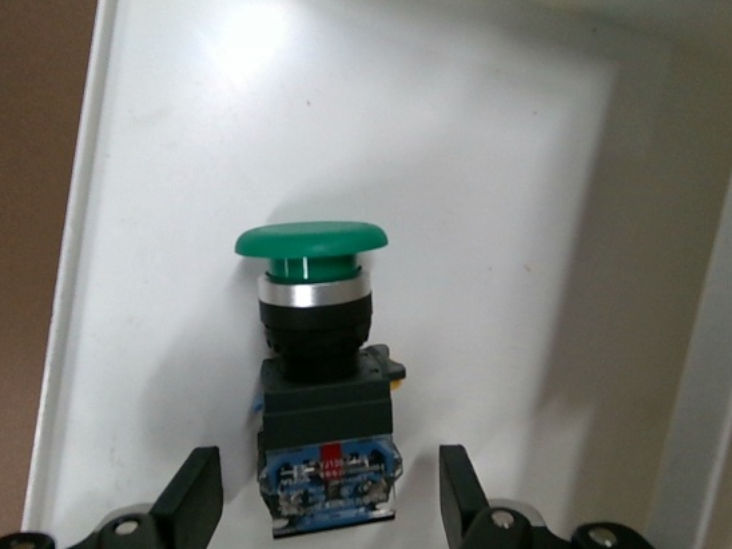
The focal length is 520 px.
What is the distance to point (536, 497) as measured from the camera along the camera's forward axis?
171mm

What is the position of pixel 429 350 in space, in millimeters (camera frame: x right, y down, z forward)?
(20, 24, 160)

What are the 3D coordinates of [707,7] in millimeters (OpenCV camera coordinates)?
(94, -74, 143)

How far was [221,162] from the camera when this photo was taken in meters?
0.142

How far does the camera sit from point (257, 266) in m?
0.147

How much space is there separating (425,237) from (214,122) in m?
0.068

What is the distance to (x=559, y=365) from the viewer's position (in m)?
0.168

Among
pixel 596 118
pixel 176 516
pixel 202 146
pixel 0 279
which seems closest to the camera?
pixel 176 516

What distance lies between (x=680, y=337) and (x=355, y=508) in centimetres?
12.4

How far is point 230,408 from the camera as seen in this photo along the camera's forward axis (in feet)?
0.489

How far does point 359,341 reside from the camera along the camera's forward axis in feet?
0.422

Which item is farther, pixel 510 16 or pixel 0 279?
pixel 0 279

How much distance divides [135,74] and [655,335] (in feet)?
0.584

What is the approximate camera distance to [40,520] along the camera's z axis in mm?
142

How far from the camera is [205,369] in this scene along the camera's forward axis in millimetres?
146

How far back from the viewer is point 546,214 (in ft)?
0.532

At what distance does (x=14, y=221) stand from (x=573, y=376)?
8.87 inches

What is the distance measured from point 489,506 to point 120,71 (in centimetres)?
14.2

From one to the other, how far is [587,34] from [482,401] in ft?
0.389

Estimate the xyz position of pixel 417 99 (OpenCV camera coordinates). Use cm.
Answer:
(1.5, -5.1, 15.1)

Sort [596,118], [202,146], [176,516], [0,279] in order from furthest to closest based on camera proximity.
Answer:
[0,279] → [596,118] → [202,146] → [176,516]

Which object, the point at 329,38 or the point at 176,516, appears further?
the point at 329,38

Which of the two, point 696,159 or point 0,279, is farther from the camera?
point 0,279
